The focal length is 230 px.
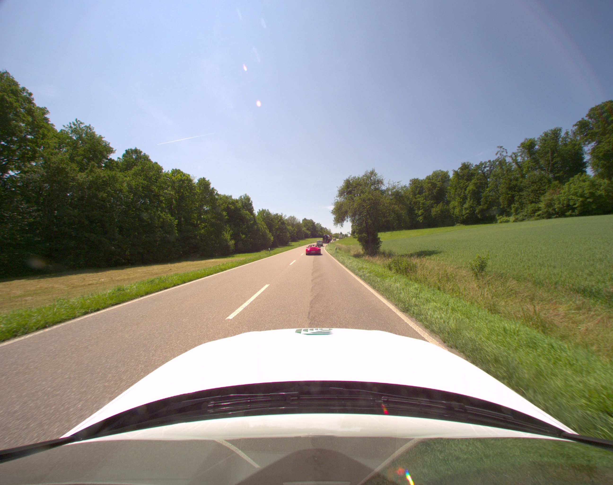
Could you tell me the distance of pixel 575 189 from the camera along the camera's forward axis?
2791 inches

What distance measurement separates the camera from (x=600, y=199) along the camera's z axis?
218ft

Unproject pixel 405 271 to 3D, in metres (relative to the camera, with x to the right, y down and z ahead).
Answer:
(5.51, 1.78, 13.41)

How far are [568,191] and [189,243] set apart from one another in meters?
115

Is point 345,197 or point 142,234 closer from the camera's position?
point 345,197

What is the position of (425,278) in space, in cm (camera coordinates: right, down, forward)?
(552, 178, 1105)

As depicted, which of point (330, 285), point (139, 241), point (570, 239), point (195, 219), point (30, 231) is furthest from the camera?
point (195, 219)

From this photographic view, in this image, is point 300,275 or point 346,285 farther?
point 300,275

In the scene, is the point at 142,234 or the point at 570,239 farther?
the point at 142,234

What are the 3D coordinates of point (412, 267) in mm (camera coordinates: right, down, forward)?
(5836, 1512, 13147)

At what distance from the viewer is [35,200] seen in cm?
2785

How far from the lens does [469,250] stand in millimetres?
21950

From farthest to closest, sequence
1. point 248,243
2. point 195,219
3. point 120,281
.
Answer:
point 248,243
point 195,219
point 120,281

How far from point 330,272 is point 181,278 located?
6777mm

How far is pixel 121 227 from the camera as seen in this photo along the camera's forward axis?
122 feet

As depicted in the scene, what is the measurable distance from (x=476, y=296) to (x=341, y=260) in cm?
1013

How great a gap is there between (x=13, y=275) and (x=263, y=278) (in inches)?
1271

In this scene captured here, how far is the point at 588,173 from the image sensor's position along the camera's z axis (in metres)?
72.0

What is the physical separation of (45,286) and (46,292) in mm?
3439

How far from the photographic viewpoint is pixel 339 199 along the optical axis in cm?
3280

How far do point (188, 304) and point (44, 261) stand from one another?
3600cm

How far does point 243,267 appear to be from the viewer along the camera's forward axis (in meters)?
15.3

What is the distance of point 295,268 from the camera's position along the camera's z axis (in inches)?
539
